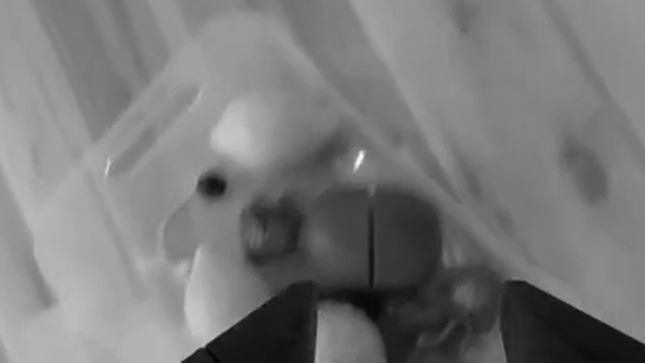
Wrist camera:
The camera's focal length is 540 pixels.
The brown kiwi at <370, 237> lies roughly 12.4 centimeters from the fingertips.
